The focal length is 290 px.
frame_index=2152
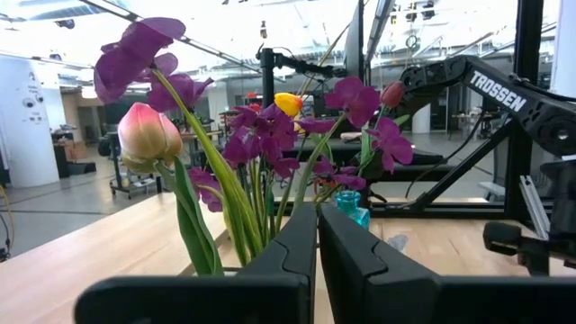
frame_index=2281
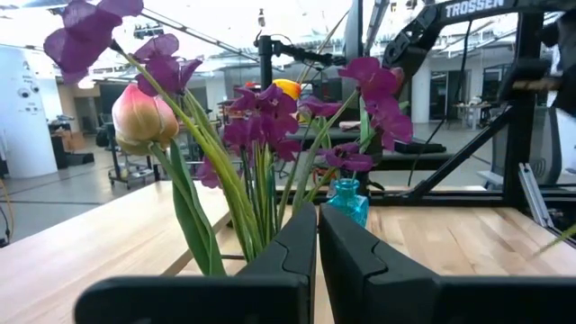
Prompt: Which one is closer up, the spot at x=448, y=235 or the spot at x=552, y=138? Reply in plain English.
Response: It looks like the spot at x=448, y=235 is nearer.

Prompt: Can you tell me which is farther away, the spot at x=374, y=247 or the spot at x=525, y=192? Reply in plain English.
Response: The farther one is the spot at x=525, y=192.

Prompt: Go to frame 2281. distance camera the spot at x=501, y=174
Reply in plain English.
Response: It's about 70.1 centimeters away.

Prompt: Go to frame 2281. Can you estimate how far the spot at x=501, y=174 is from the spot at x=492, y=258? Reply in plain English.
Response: approx 31.5 centimeters

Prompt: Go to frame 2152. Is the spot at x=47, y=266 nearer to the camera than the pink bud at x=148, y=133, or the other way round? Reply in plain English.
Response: It's the pink bud at x=148, y=133.

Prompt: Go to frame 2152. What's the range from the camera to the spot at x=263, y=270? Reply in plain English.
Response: I'd estimate 6.0 centimeters.

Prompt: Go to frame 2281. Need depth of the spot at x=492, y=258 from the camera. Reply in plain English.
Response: The camera is 47.9 centimeters from the spot at x=492, y=258.

